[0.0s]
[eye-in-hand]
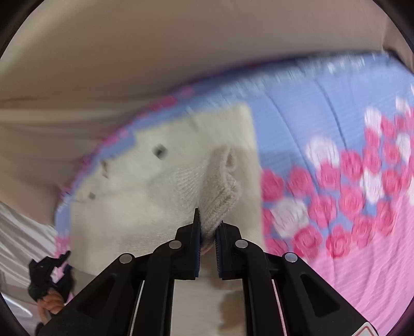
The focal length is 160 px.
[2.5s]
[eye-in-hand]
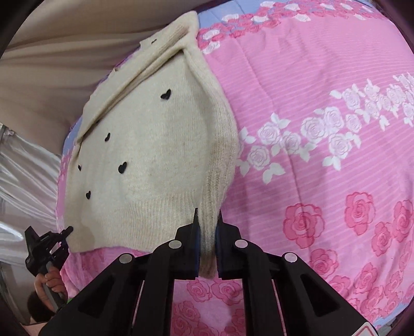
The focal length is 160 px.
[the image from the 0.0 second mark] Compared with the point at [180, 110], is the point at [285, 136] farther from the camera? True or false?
false
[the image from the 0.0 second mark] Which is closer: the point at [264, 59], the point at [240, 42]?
The point at [240, 42] is in front.
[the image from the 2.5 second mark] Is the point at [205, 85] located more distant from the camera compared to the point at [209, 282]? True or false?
true
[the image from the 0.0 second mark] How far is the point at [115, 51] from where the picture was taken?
It's roughly 5.0 inches from the lens.
